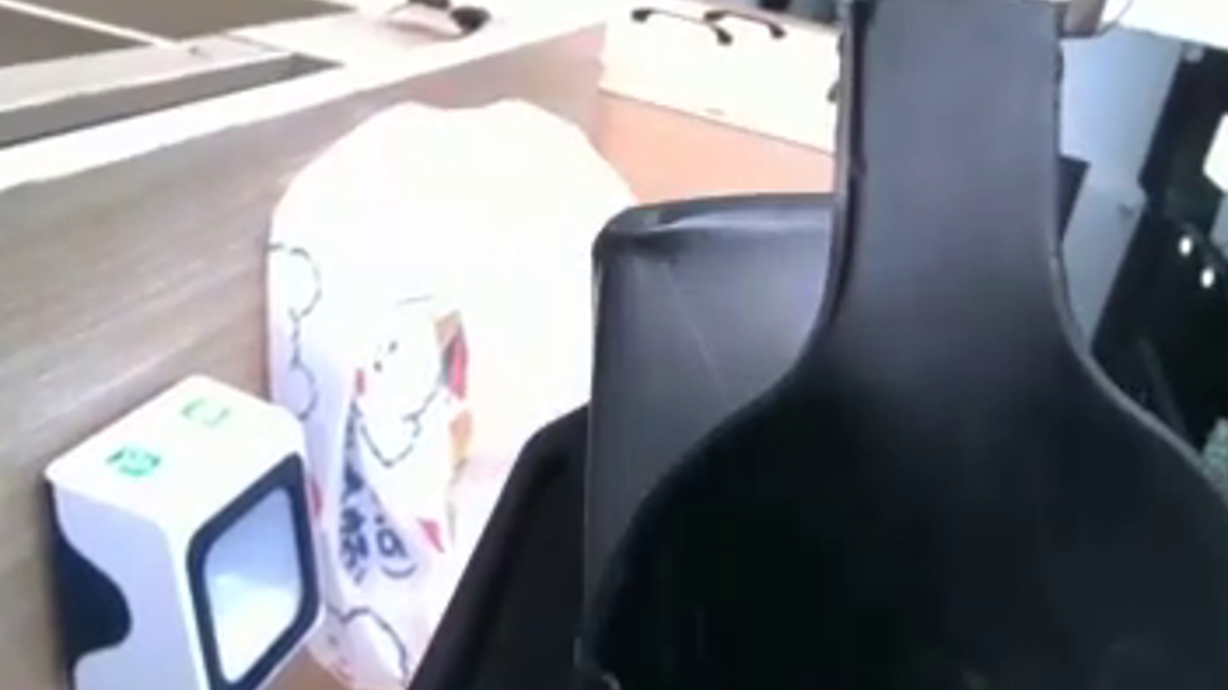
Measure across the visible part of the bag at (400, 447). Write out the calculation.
Real span ≈ 30.3 cm
Opposite edges: (349, 688), (472, 109)
Span in pixels = √((472 - 349)² + (688 - 109)²) = 592 px
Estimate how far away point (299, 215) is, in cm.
51.2
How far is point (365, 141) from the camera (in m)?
0.535
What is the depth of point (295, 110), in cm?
50.1
